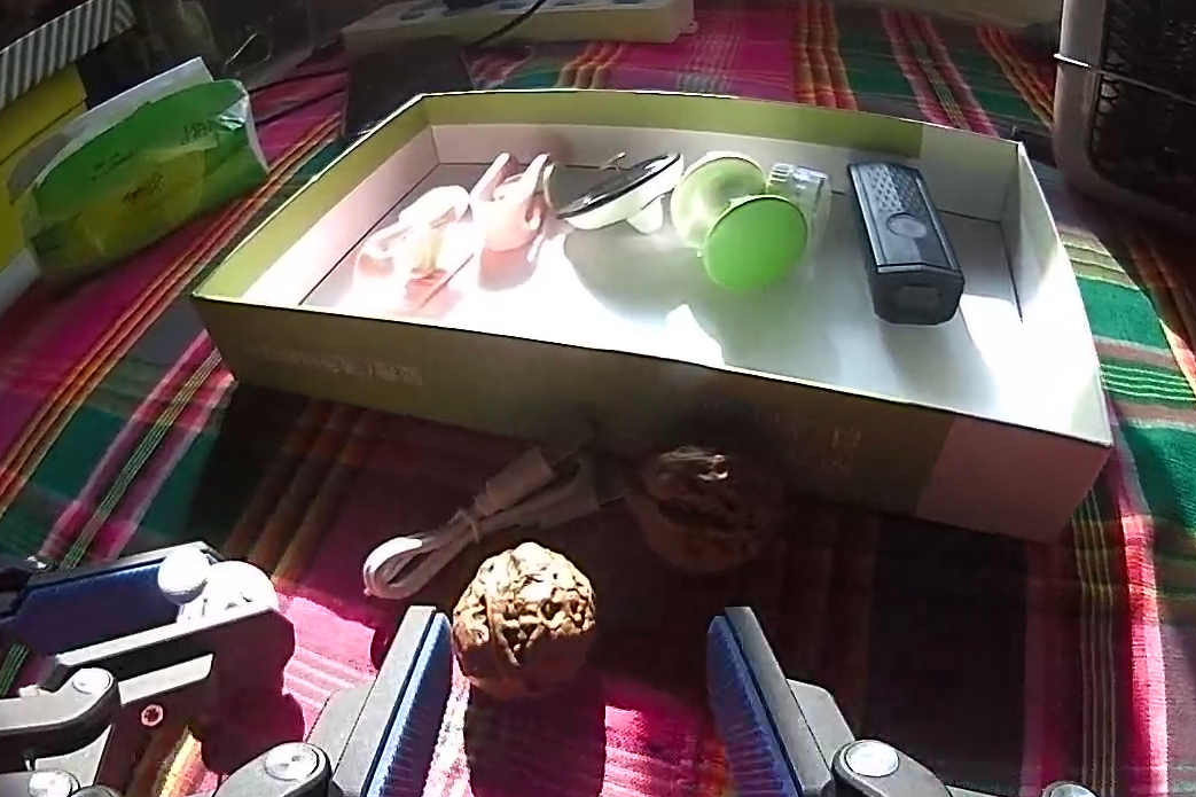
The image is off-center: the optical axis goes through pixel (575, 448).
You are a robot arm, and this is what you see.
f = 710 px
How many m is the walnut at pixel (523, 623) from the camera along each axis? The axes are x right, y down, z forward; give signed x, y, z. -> (-0.009, 0.031, 0.122)
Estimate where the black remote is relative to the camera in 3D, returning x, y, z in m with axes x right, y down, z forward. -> (0.093, -0.049, 0.174)
